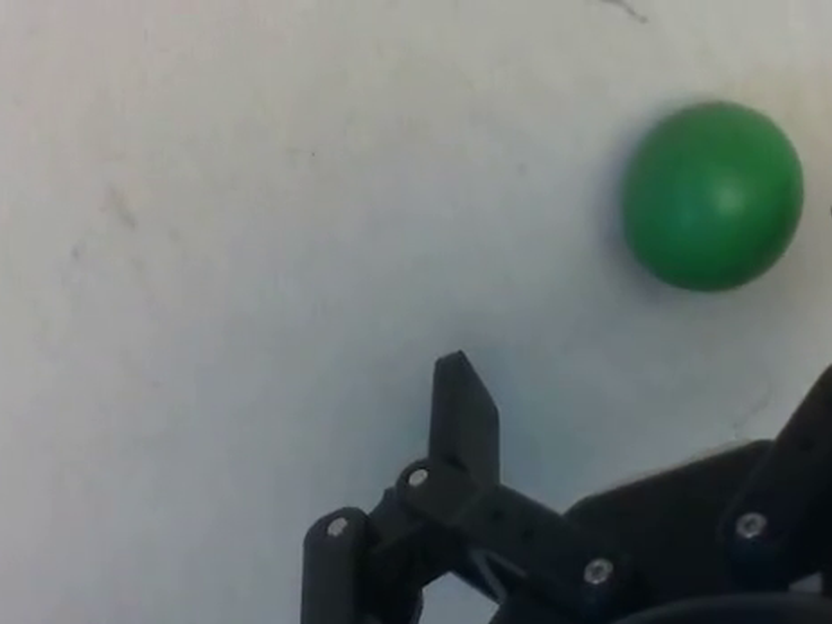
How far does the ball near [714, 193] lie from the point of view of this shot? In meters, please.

Approximately 0.256 m

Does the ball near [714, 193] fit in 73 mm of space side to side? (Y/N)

Y

